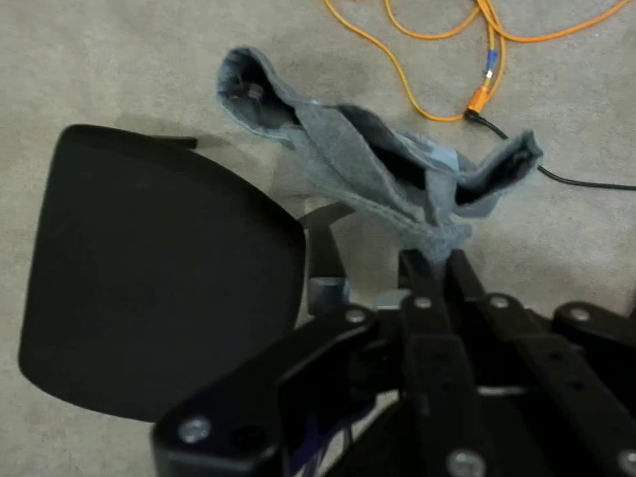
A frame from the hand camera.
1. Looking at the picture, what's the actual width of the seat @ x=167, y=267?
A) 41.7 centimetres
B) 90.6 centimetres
A
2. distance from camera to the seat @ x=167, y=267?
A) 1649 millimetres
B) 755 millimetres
B
